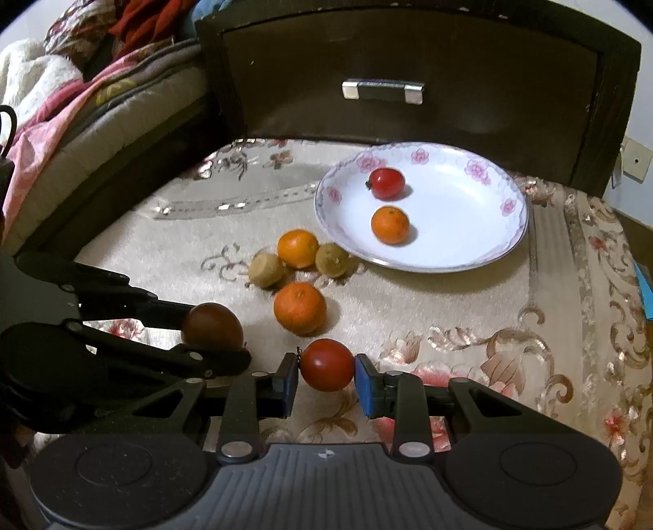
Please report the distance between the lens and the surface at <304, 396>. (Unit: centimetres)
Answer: Roughly 17.7 centimetres.
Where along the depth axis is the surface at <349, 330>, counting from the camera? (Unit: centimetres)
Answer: The surface at <349, 330> sits about 20.1 centimetres away.
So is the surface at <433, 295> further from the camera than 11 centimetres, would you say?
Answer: Yes.
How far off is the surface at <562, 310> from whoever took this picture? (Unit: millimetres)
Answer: It's roughly 175 millimetres from the lens.
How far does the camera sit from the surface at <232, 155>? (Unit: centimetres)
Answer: Maybe 39.0 centimetres.
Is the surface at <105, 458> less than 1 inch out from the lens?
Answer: No.
